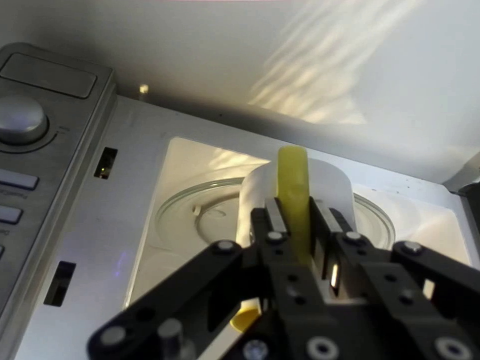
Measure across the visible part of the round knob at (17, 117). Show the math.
Physical size ≈ 3.3 cm
Edge pixels: (11, 94), (24, 145)
Size in pixels = √((24 - 11)² + (145 - 94)²) = 53 px
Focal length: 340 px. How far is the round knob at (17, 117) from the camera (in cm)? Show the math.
Distance = focal length · physical size / size in pixels = 340 · 3.3 / 53 = 21.2 cm
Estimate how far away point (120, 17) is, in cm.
24.3
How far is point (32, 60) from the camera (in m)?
0.245
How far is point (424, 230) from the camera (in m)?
0.350
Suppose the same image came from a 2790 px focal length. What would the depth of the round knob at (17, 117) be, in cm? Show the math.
Distance = focal length · physical size / size in pixels = 2790 · 3.3 / 53 = 173.7 cm
